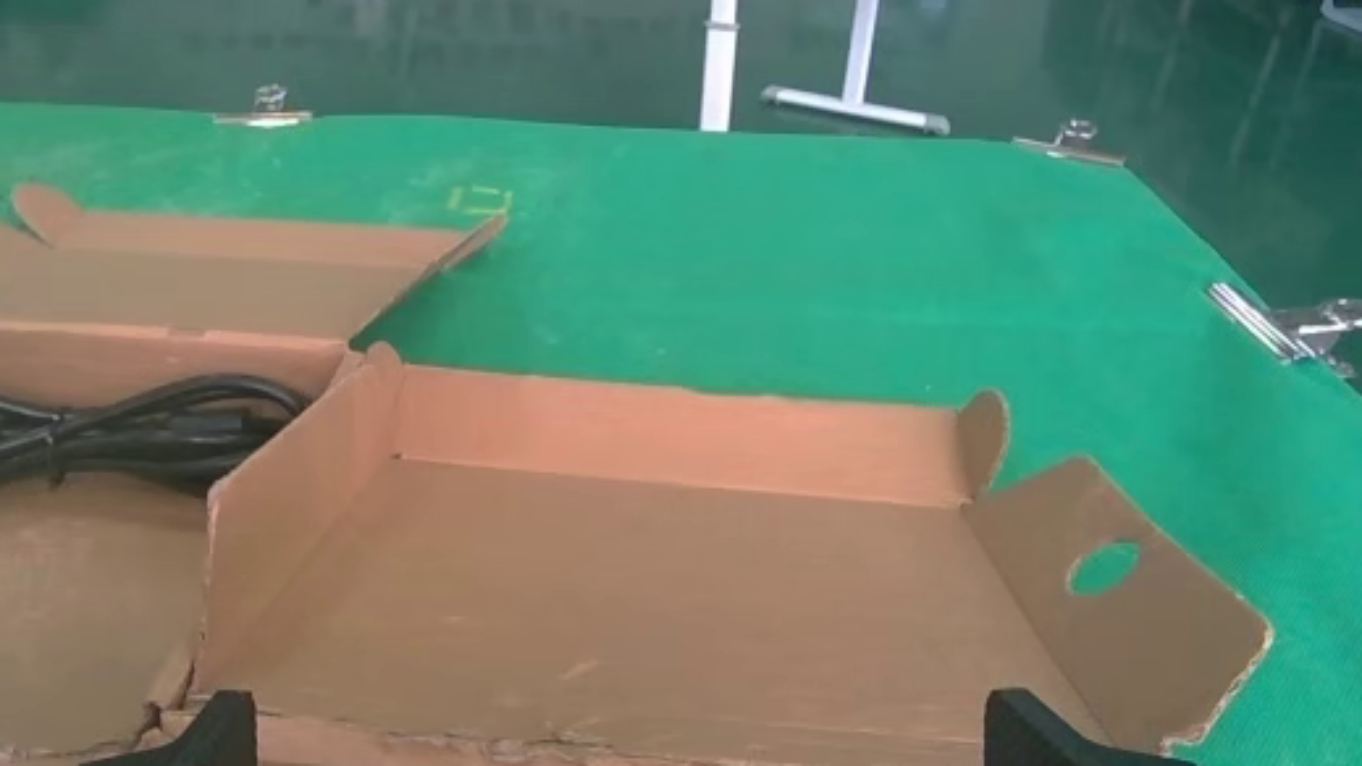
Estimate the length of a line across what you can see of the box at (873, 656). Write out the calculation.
Physical size ≈ 25.9 cm
Endpoints: (206, 605), (1237, 684)
Apparent size = √((1237 − 206)² + (684 − 605)²) = 1034 px
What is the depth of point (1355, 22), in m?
3.38
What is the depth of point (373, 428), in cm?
40.1
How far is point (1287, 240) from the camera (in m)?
2.13
